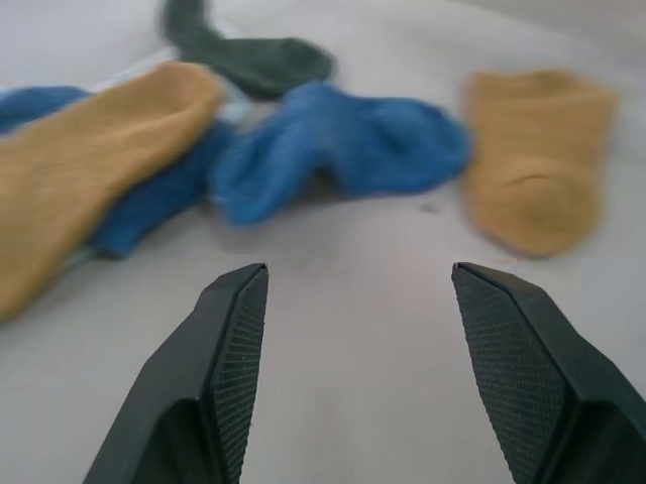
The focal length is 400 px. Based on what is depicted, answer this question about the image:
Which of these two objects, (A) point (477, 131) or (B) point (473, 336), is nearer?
(B) point (473, 336)

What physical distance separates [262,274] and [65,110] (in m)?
0.173

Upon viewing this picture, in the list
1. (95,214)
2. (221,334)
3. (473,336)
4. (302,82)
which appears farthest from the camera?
(302,82)

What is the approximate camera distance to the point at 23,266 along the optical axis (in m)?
0.162

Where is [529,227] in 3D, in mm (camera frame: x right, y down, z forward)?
(99, -8, 190)

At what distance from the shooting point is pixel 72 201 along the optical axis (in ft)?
0.562

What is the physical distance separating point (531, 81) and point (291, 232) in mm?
204

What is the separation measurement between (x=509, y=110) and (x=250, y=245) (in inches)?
7.19

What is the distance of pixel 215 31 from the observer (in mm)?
267

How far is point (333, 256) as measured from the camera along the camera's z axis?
0.185 metres

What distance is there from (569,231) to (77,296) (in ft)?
0.760

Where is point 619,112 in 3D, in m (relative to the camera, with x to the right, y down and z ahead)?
(0.201, -0.090, 0.267)

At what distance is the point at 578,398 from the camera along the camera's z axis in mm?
57

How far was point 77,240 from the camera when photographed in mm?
171

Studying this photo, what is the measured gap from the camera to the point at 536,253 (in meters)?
0.190

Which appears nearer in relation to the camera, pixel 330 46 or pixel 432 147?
pixel 432 147

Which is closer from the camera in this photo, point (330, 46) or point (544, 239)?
point (544, 239)

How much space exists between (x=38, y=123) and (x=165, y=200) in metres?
0.079

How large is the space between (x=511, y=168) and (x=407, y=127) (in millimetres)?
60

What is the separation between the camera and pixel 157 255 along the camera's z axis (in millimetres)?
183

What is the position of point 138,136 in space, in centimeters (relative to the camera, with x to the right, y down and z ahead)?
(-9.1, -5.2, 19.0)

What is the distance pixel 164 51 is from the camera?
291mm

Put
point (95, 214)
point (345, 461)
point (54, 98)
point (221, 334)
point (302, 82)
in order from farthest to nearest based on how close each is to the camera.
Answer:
point (302, 82) → point (54, 98) → point (95, 214) → point (345, 461) → point (221, 334)
